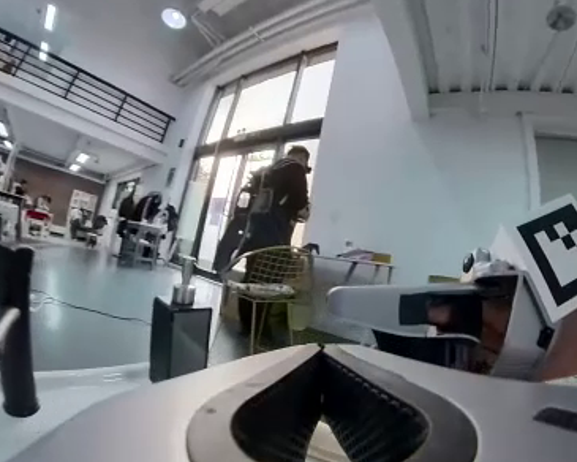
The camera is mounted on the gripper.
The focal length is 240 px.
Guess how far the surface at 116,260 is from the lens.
Around 3.85 m.

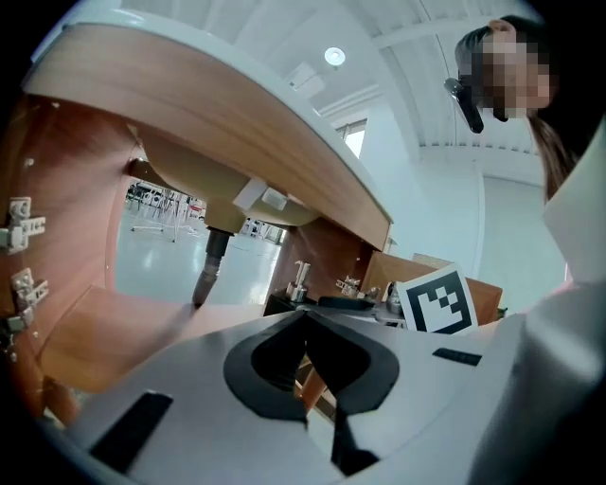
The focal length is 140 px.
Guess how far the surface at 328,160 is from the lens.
Around 0.14 m.

